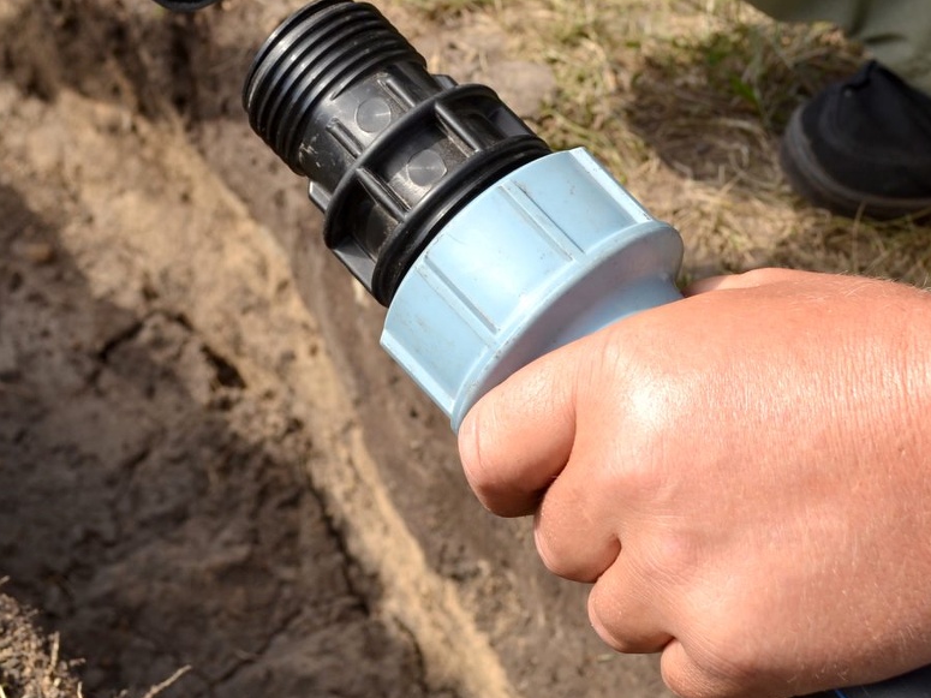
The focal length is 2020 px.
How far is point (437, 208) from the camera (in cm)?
47.2
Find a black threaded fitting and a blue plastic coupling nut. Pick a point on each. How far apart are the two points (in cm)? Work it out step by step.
Black threaded fitting: pixel (377, 135), depth: about 48.1 cm
Blue plastic coupling nut: pixel (526, 276), depth: about 45.4 cm
Gap in the image plane: about 4.7 cm
Depth gap = 48.1 - 45.4 = 2.7 cm
Total distance = sqrt(gap in the image plane^2 + depth gap^2) = sqrt(4.7^2 + 2.7^2) = 5.4 cm
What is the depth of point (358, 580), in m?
0.75
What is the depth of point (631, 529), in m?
0.44
